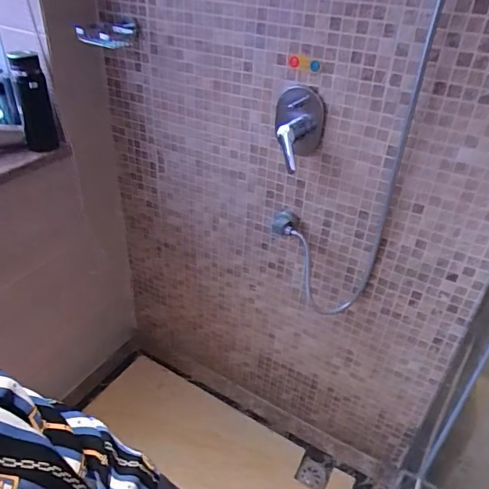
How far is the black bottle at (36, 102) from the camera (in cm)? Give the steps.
Opposite edges: (23, 51), (45, 152)
Actual size ≈ 23.7 cm
Size in the image = √((45 - 23)² + (152 - 51)²) = 103 px
Focal length ≈ 430 px
Depth = focal length · actual size / size in the image = 430 · 23.7 / 103 = 98.9 cm
